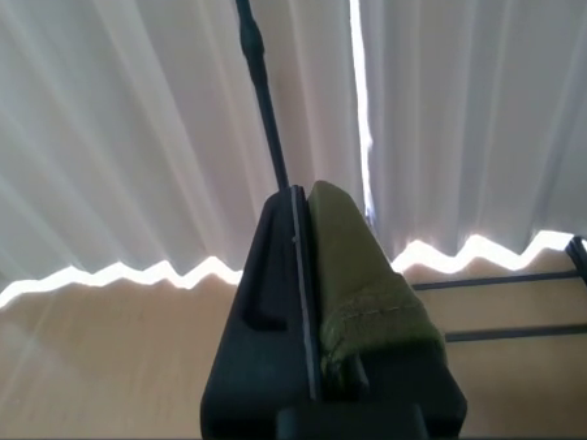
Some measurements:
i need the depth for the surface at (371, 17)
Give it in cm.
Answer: 78
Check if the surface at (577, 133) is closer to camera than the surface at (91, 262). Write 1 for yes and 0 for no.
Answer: 1
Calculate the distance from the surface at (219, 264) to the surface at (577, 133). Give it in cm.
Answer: 104
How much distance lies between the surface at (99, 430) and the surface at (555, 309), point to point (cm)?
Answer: 124
